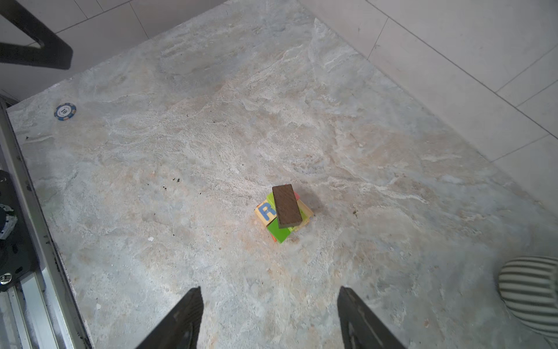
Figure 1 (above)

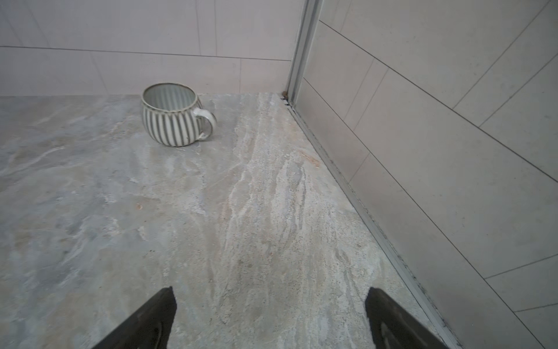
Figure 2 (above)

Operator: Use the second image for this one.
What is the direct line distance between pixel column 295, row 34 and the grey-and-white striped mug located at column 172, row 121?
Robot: 39.0 centimeters
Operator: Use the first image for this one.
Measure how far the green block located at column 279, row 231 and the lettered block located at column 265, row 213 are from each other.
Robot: 3.2 centimeters
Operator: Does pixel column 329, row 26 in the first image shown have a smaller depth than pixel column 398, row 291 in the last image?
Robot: no
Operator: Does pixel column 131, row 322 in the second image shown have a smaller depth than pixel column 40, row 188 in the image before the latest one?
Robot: yes
